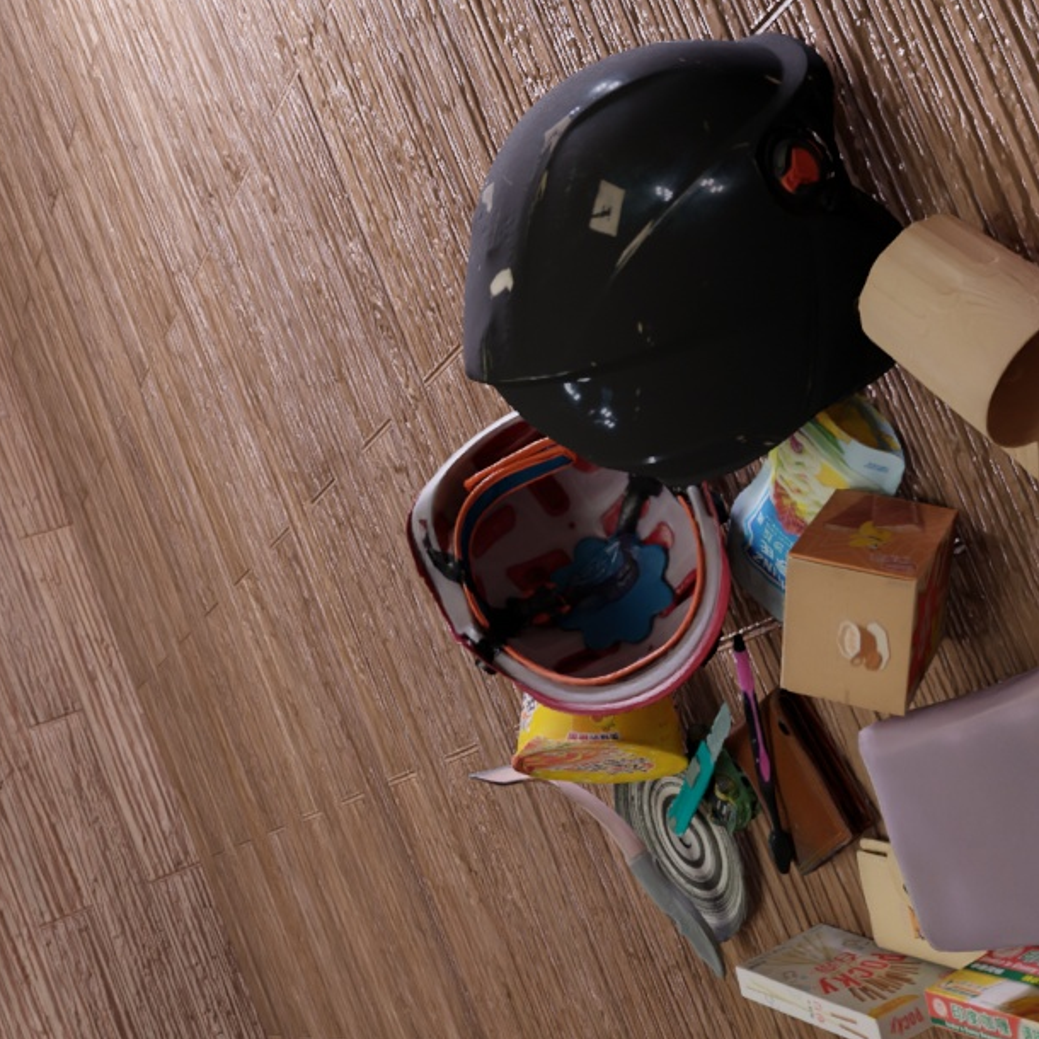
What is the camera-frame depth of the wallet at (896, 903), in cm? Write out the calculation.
Opposite edges: (858, 842), (967, 964)
Real size across the line of sight ≈ 10.9 cm
Apparent size = √((967 − 858)² + (964 − 842)²) = 164 px
Focal length ≈ 1560 px
Distance = focal length × real size / apparent size = 1560 × 10.9 / 164 = 103.7 cm
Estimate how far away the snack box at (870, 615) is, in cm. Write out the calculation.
Opposite edges: (880, 493), (847, 705)
Real size across the line of sight ≈ 12.6 cm
Apparent size = √((880 − 847)² + (705 − 493)²) = 215 px
Distance = focal length × real size / apparent size = 1560 × 12.6 / 215 = 91.4 cm
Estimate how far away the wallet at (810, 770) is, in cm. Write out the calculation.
Opposite edges: (786, 691), (805, 874)
Real size across the line of sight ≈ 13.2 cm
Apparent size = √((805 − 786)² + (874 − 691)²) = 184 px
Distance = focal length × real size / apparent size = 1560 × 13.2 / 184 = 111.9 cm
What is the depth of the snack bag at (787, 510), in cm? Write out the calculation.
Opposite edges: (886, 417), (737, 580)
Real size across the line of sight ≈ 14.4 cm
Apparent size = √((886 − 737)² + (580 − 417)²) = 221 px
Distance = focal length × real size / apparent size = 1560 × 14.4 / 221 = 101.6 cm
